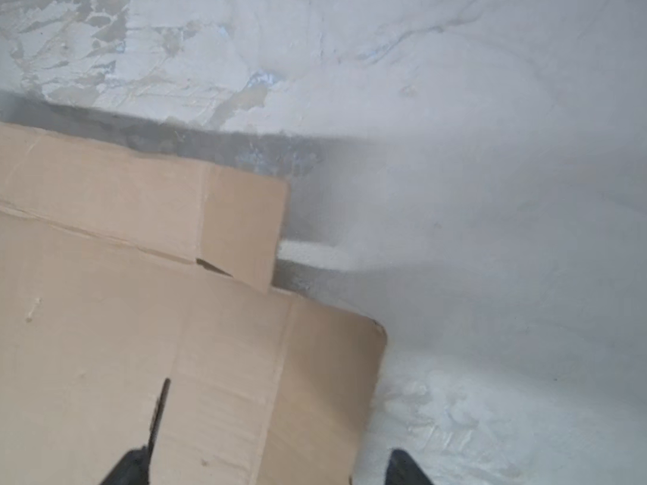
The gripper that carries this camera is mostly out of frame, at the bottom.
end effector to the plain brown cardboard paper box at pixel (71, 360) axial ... 4.3in
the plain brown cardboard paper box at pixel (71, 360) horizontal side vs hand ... left
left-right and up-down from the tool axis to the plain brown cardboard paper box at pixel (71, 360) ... left by 4.1in; down by 2.4in
